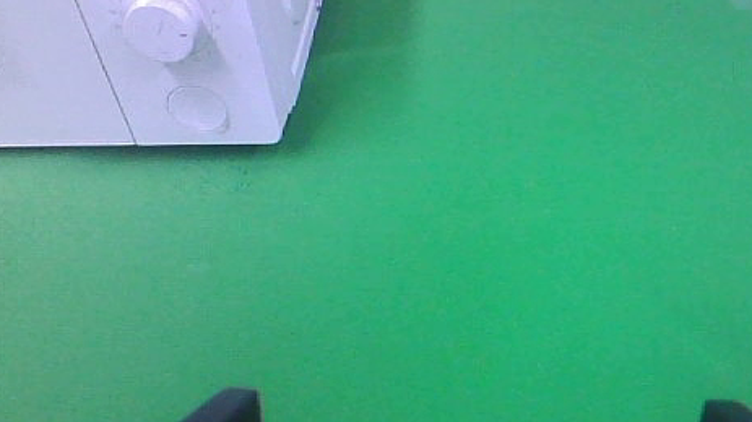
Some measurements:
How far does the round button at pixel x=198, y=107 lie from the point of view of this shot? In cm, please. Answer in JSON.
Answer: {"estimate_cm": 49.4}
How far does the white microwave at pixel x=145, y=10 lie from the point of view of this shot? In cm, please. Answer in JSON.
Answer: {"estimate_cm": 43.0}
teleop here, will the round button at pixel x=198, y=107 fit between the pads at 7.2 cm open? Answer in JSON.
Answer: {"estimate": true}
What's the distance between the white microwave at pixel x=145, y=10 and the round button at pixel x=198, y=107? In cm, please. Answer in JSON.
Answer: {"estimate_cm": 7.6}
